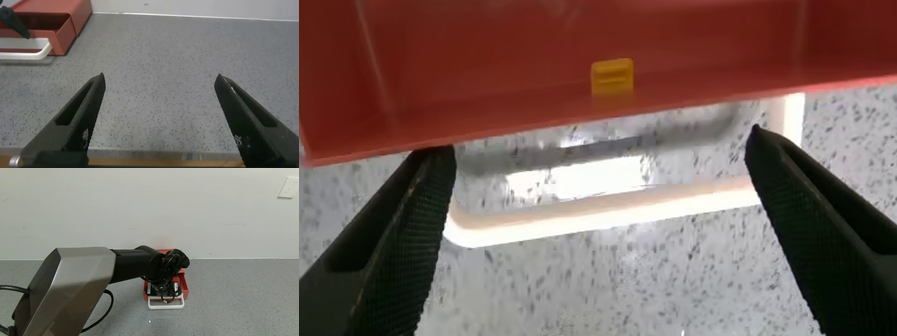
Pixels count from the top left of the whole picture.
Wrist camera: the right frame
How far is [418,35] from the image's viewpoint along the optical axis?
15.4 centimetres

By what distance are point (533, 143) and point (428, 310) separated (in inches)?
4.57

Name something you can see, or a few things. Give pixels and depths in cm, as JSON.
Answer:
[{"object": "handle", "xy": [604, 210], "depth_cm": 18.8}]

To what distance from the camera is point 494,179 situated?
7.44 inches

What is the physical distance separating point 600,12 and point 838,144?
14.3 centimetres

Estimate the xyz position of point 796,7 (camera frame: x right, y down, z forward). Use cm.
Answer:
(8.5, -6.9, 16.8)

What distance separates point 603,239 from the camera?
210mm

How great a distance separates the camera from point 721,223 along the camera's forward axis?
0.710 ft

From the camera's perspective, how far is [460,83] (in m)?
0.162

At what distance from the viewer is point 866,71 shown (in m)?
0.124

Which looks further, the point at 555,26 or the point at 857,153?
the point at 857,153

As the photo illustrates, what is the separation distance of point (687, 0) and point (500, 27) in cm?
8.0

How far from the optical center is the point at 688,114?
0.191m

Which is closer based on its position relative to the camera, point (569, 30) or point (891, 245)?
point (891, 245)

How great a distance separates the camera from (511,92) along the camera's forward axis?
0.165 metres

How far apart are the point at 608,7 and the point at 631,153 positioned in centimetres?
7.0

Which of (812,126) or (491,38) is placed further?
(812,126)

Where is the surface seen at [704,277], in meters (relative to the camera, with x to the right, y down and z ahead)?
(0.061, 0.063, 0.228)
